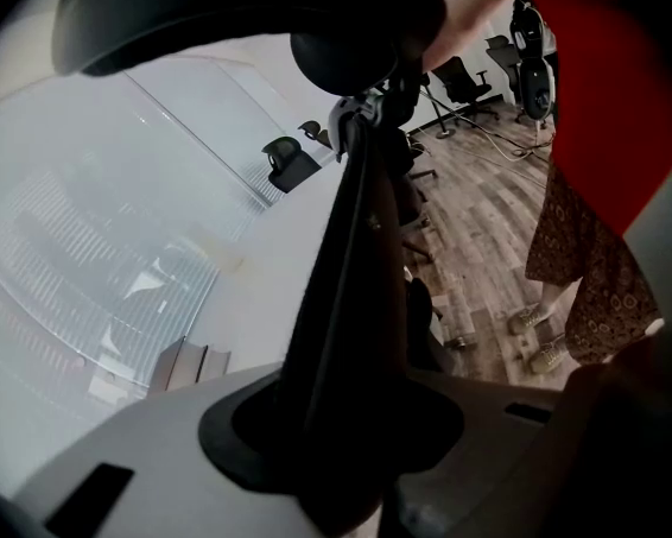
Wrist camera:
Question: i need the depth for the spot at pixel <298, 239>
(in millimetres)
Answer: 401

Question: Of the spot at pixel <271, 175> and the spot at pixel <425, 178>, is the latter farther from the camera?
Answer: yes

Question: Along the viewing direction, how far away is the spot at pixel <457, 244> in millimetres?
Answer: 1116

Question: depth check: the spot at pixel <214, 196> beyond the spot at pixel <430, 293>?
Answer: no

Question: What's the range from the camera to the spot at pixel <412, 273> in millimetres?
Answer: 1217

Question: Estimate, in the real 3D scene, the distance from the spot at pixel <271, 175> to the spot at pixel <425, 178>. (in millimetres)
Answer: 1605

